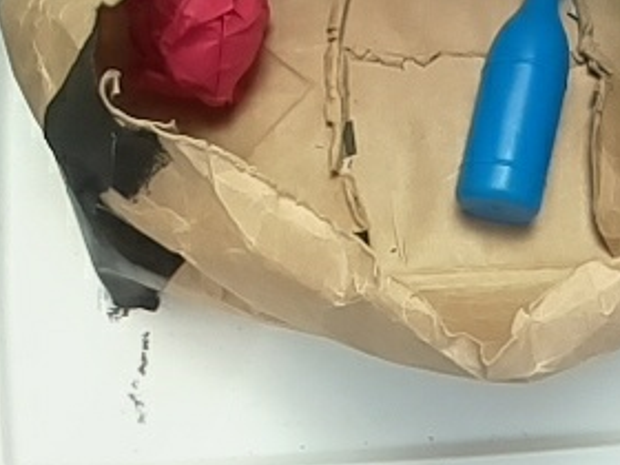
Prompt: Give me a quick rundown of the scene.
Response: An open, crumpled brown paper container with torn edges sits on a white surface. Inside it are a blue bottle and a crumpled pinkish-red wad. There's a black patch on the container's left side and some dark marks on the white surface nearby.

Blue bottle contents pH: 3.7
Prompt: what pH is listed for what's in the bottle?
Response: pH 3.7

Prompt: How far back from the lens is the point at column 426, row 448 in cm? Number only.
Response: 27.7

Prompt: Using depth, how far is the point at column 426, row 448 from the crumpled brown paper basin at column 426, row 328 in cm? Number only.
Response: 12.5

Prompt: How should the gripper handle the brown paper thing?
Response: Gently, it's already torn and could rip more.

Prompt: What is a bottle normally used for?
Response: It's normally used to hold and pour liquids.

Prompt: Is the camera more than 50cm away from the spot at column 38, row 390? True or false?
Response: false

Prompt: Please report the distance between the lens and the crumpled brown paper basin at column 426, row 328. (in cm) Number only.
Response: 17.0

